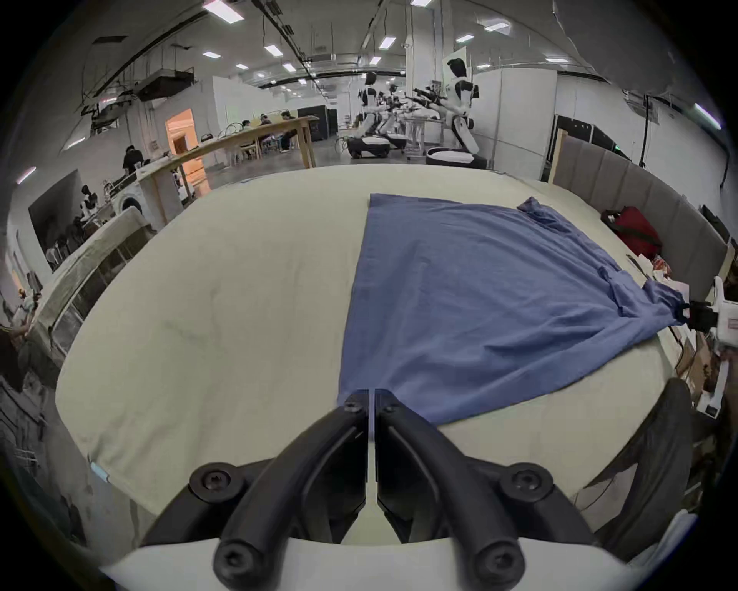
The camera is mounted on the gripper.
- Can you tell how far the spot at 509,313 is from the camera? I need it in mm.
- 249 mm
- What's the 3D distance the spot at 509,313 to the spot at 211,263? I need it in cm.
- 52.6 cm
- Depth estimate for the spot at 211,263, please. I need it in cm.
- 36.9 cm
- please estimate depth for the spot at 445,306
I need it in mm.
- 263 mm
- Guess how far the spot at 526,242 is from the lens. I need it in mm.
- 366 mm
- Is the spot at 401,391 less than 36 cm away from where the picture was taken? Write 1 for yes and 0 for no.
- 1
